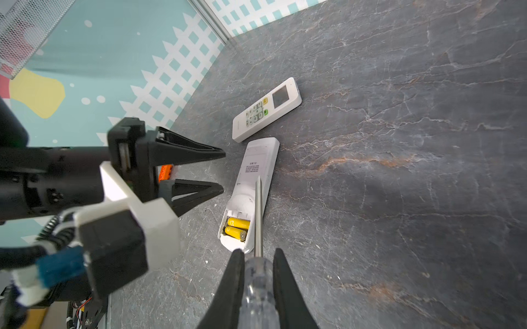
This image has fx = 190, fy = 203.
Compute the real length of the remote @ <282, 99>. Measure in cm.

13.1 centimeters.

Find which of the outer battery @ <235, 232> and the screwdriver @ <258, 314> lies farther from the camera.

The outer battery.

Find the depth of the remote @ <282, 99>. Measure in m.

0.285 meters.

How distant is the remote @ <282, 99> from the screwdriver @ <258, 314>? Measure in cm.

26.3 centimeters.

